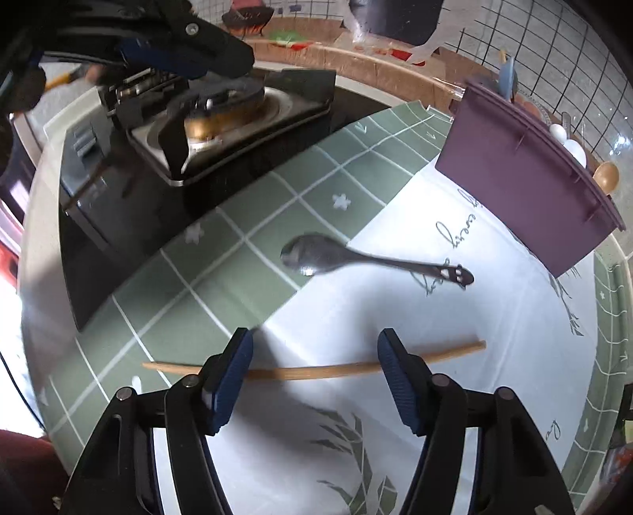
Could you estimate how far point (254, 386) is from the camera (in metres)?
0.111

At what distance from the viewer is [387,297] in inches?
5.57

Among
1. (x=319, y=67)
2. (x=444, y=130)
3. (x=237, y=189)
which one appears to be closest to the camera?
(x=237, y=189)

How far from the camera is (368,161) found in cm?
19.8

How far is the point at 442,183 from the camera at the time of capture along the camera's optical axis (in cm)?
19.8

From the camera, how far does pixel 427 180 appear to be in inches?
7.77

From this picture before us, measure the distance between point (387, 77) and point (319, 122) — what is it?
0.676 ft

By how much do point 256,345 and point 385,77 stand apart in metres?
0.424

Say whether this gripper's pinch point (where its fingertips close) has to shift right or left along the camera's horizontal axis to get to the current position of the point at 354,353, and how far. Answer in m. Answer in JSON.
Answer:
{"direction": "right", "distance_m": 0.020}

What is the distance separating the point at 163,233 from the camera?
14.8 cm

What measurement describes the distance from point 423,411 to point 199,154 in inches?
9.38

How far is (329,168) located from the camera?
0.606 feet

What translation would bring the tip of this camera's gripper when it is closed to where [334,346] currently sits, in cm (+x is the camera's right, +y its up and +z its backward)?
(0.9, -0.4, 0.4)

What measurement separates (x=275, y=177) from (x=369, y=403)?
163 mm

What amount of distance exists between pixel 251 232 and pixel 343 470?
15.1 cm

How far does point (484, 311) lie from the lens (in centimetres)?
13.9

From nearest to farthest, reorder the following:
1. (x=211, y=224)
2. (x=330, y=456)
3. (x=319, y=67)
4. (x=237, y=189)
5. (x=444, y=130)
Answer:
(x=330, y=456) < (x=211, y=224) < (x=237, y=189) < (x=444, y=130) < (x=319, y=67)

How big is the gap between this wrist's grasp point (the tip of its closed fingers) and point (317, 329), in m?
0.004

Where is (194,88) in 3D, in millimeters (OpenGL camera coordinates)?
(-159, 238, -224)

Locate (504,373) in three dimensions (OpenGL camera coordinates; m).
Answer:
(0.129, -0.071, -0.118)

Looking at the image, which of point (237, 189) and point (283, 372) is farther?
point (237, 189)

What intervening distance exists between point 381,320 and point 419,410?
7.2 cm

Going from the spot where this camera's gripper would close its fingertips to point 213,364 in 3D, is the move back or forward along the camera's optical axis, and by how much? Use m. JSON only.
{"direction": "back", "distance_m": 0.043}

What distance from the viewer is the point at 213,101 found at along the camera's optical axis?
0.664 ft

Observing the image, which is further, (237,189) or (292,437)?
(237,189)

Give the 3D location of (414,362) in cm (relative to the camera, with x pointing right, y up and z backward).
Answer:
(3.8, -3.6, -8.4)

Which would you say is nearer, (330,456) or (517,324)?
(330,456)
